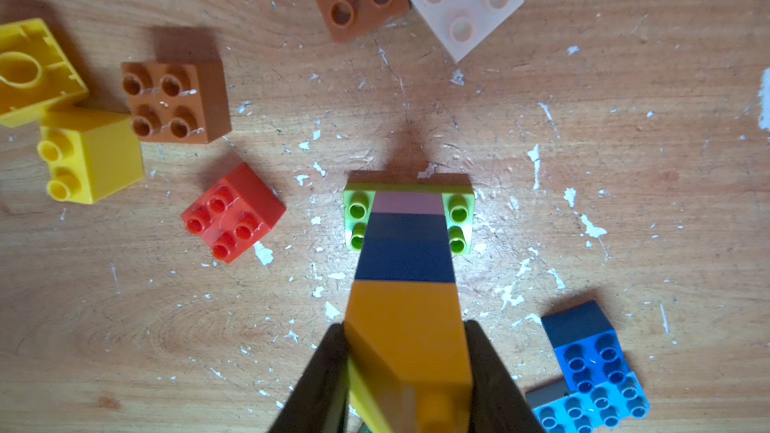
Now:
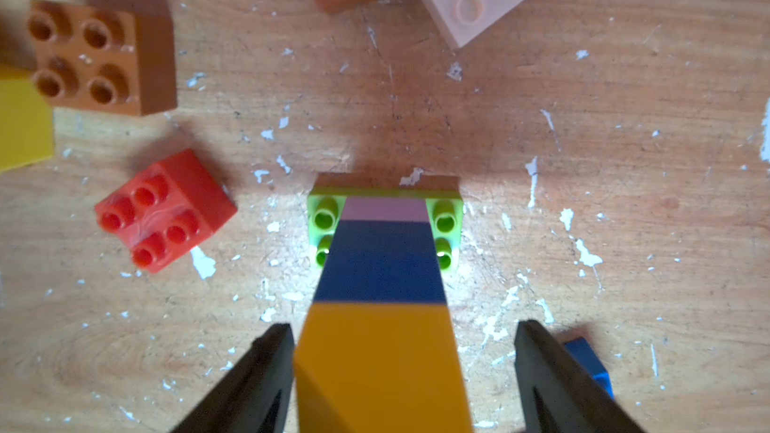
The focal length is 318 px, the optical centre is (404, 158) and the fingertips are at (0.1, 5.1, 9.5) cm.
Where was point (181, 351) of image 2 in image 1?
[252, 323]
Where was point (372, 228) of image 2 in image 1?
[396, 220]
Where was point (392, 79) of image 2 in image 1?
[403, 90]
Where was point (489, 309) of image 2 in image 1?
[505, 279]
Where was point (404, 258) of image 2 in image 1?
[422, 245]
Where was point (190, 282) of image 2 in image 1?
[254, 268]
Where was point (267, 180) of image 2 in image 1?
[307, 183]
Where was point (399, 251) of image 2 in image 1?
[418, 240]
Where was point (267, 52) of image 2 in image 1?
[298, 79]
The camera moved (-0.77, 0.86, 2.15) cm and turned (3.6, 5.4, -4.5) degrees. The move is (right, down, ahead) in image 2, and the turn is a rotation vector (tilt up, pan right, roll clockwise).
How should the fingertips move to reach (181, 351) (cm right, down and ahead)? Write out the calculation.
Same point in image 1: (252, 323)
Lens distortion: small, but non-square pixels can throw off triangulation
Depth ~ 15.7 cm
Right of the camera ~ -11.0 cm
Down from the camera ~ 9.0 cm
From the fingertips = (right, down, depth) - fingertips = (-11.0, 9.0, 15.7) - (0.1, 5.1, 9.5) = (-11.1, 3.9, 6.2) cm
If I closed now, would that point be between the fingertips? no
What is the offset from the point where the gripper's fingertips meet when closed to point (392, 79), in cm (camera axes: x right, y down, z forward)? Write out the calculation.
Same point in image 1: (403, 90)
Lens distortion: small
Corrected for the turn = (403, 90) rotated by (-3.6, -5.4, 4.5) degrees = (378, 109)
Parallax in y = 109 - 79 = 30 px
Pixels from centre = 109 - 158 = -49 px
Depth = (focal length * move down - pixels from centre * move ahead) / parallax = (318 * 0.86 - (-49) * 2.15) / 30 = (273.48 - (-105.35)) / 30 = 378.83 / 30 = 12.6 cm
Right of the camera ~ -0.5 cm
Down from the camera ~ -2.9 cm
From the fingertips = (right, down, depth) - fingertips = (-0.5, -2.9, 12.6) - (0.1, 5.1, 9.5) = (-0.6, -8.0, 3.1) cm
If I closed now, would that point be between the fingertips? no
